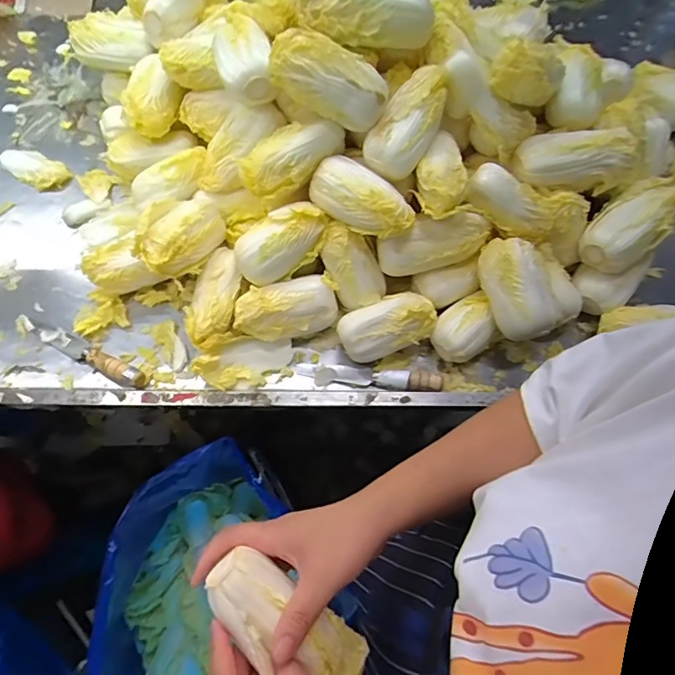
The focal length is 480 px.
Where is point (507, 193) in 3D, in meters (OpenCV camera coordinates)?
(0.223, -0.190, 0.628)

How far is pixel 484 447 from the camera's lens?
39.7cm

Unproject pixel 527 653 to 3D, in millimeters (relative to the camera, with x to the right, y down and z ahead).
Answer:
(101, 168, 255)

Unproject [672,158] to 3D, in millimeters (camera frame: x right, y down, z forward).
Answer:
(590, -315, 842)

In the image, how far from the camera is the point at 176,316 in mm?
711

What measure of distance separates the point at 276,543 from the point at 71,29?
32.09 inches

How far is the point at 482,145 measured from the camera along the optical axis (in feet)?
2.21

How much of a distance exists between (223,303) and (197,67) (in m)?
0.32

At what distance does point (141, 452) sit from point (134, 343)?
0.73m

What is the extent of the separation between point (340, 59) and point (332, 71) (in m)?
0.02

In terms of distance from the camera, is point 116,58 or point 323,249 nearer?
point 323,249

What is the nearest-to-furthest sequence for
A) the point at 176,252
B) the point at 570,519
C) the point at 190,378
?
the point at 570,519 < the point at 176,252 < the point at 190,378

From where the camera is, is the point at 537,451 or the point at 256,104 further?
the point at 256,104

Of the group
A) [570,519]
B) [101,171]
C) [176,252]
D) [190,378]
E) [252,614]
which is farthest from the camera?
[101,171]

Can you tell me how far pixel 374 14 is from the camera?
21.88 inches

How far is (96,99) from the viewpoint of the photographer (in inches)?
32.54

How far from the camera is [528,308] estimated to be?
1.976 ft

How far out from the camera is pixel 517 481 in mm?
335

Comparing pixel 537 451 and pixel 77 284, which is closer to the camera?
pixel 537 451

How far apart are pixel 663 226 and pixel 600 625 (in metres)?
0.59

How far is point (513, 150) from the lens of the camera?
2.154 ft

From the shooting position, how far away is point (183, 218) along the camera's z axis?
61.5 cm

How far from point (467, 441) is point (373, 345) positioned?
0.25m
